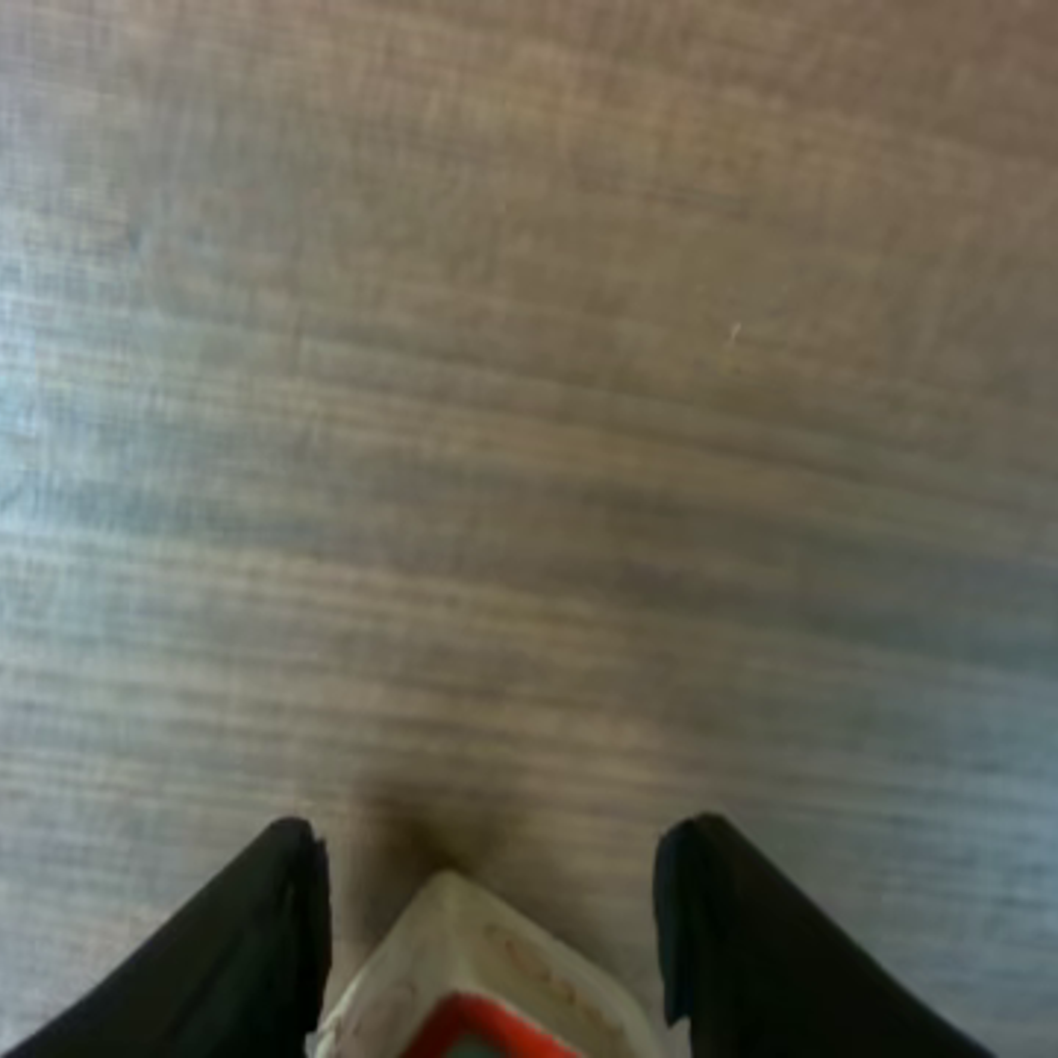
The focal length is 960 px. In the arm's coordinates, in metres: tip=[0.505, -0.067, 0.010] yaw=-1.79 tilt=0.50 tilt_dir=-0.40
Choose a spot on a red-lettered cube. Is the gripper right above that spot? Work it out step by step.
Red-lettered cube: at (483, 1012)
Where the gripper would land: (480, 811)
Offset right in the image: about -0.001 m
Offset up in the image: about -0.013 m
Image right, in the arm's axes = (cos(yaw), sin(yaw)) = (cos(-1.79), sin(-1.79)) = (-0.217, -0.976)
Image up, in the arm's axes = (-sin(yaw), cos(yaw)) = (0.976, -0.217)
Move = offset right * image right + offset up * image up = -0.001 * (-0.217, -0.976) + (-0.013) * (0.976, -0.217) = (-0.012, 0.004) m
Goal = tip + move = (0.505, -0.067) + (-0.012, 0.004) = (0.493, -0.063) m
Length of the move = sqrt((-0.012)^2 + 0.004^2) = 0.013 m
Lined up (within 0.02 m)? 0.013 < 0.02, so yes
